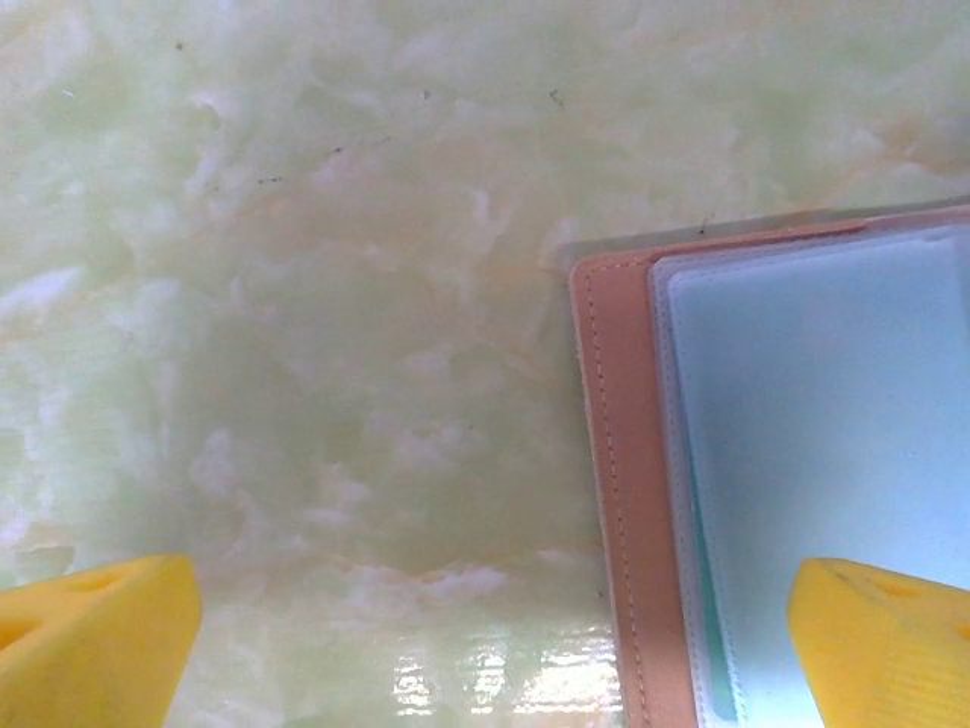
how much distance between gripper fingers and the brown card holder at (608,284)
(Unit: cm) Tell me briefly. -> Roughly 6.2 centimeters.
